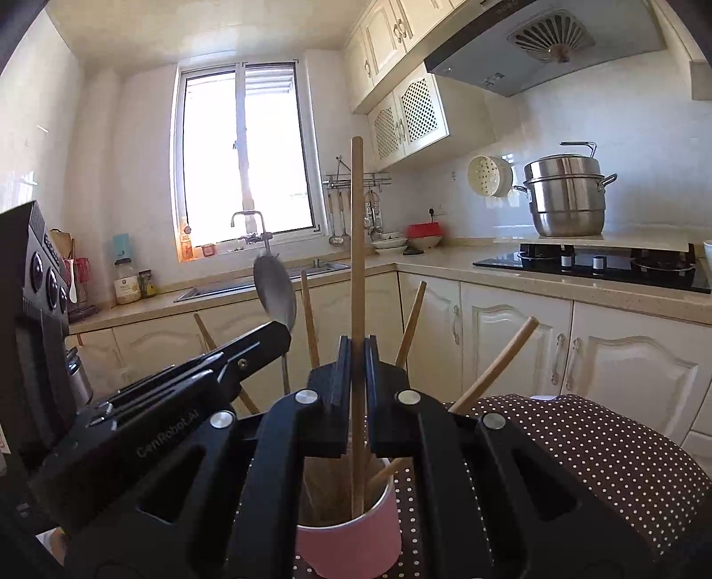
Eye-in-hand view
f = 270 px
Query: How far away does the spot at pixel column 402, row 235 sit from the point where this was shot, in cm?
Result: 166.5 cm.
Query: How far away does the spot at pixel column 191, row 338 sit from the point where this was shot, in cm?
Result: 91.0 cm.
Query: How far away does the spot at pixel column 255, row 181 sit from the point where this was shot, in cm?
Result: 157.7 cm.
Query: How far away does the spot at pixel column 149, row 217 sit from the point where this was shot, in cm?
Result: 124.4 cm.
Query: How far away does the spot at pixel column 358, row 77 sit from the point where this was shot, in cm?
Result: 143.4 cm.
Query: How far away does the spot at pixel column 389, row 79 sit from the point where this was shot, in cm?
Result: 122.8 cm.
